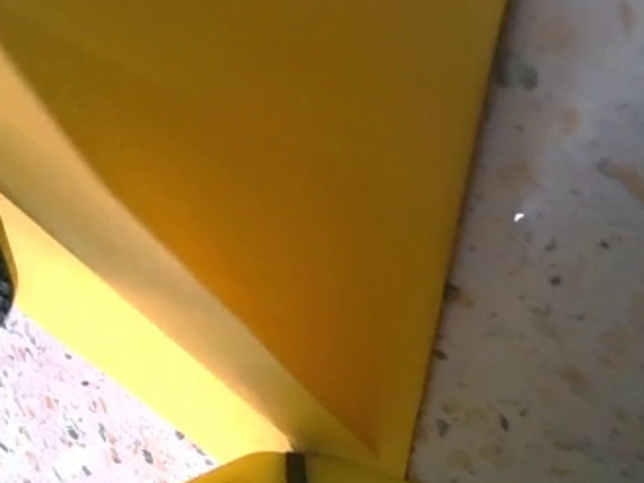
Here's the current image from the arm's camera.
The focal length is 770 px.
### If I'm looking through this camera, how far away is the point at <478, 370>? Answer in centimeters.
7.3

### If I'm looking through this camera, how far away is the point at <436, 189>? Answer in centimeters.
6.5

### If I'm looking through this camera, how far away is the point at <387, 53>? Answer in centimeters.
5.7

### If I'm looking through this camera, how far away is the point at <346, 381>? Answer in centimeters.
7.5

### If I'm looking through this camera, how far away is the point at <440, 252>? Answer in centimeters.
6.8

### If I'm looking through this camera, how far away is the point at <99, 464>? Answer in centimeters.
13.1

